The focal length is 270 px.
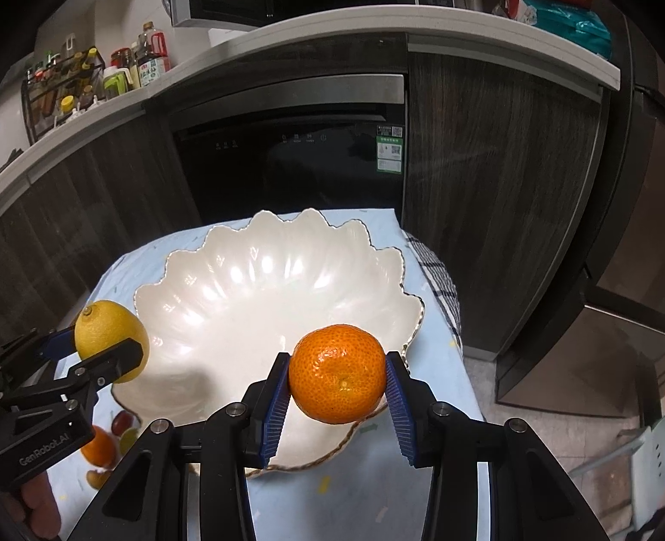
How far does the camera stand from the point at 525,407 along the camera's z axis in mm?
527

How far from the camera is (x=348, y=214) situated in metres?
0.401

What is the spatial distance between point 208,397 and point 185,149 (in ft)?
2.053

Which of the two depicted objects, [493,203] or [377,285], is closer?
[377,285]

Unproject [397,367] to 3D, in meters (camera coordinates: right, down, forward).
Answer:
(0.026, 0.038, 0.097)

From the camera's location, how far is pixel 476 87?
26.9 centimetres

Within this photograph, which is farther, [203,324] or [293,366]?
[203,324]

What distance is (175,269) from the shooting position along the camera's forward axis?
0.887 ft

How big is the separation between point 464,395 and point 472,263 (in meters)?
0.355

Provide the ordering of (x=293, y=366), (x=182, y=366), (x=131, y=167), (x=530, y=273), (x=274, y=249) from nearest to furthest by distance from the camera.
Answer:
(x=293, y=366), (x=182, y=366), (x=274, y=249), (x=530, y=273), (x=131, y=167)

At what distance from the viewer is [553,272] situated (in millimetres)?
383

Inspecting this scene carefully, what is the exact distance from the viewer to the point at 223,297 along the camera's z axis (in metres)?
0.292

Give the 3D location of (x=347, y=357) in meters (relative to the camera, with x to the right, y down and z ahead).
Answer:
(0.006, 0.033, 0.098)

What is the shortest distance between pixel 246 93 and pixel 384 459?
1.914 feet

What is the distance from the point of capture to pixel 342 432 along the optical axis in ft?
0.443

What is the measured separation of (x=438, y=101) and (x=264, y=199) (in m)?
0.424

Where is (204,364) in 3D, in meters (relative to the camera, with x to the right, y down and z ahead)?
(-0.128, 0.092, 0.229)

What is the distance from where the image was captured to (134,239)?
561mm

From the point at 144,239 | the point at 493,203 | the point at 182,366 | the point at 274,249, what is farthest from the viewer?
the point at 144,239

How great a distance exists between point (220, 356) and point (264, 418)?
195 millimetres

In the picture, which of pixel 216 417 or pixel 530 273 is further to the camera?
pixel 530 273

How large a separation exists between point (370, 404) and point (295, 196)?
50.8 cm

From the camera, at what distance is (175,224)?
0.687m
